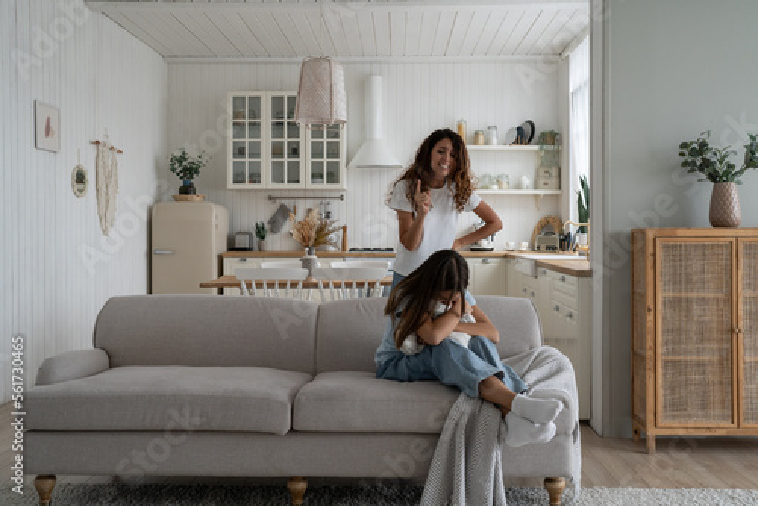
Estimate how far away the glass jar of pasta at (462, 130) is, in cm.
672.7
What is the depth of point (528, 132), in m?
6.73
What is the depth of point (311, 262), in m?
4.41
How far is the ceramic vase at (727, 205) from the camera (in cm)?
326.2
